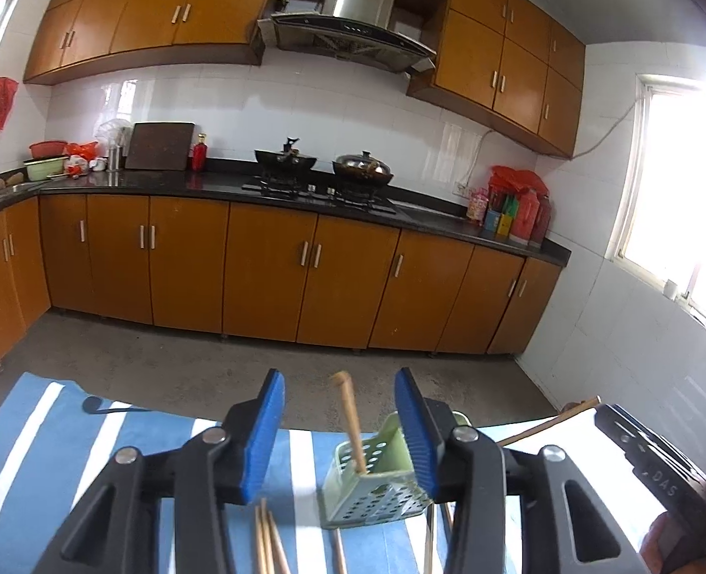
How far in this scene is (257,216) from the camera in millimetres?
1203

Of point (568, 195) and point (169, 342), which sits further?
point (568, 195)

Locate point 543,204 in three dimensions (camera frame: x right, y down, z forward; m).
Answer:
(1.223, -0.540, 1.653)

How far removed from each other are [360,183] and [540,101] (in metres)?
1.271

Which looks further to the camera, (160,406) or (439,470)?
(160,406)

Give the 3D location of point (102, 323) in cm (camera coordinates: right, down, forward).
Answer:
(-135.3, 18.1, 124.9)

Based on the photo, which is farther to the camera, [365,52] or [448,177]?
[448,177]

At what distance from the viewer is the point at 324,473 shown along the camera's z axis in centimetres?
32.7

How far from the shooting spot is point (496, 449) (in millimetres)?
71

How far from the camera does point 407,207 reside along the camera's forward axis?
1.752m

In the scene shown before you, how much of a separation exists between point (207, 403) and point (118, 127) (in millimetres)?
1676

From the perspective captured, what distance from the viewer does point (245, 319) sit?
1395mm

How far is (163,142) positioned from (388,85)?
1.348m

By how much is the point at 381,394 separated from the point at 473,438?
1383mm

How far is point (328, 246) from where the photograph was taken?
4.332ft

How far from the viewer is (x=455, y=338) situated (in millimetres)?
1681

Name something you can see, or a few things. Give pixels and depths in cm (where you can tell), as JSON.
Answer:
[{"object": "green holder", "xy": [367, 481], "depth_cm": 19.9}, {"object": "loose chopsticks", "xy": [267, 566]}]

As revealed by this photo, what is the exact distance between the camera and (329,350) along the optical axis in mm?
1605
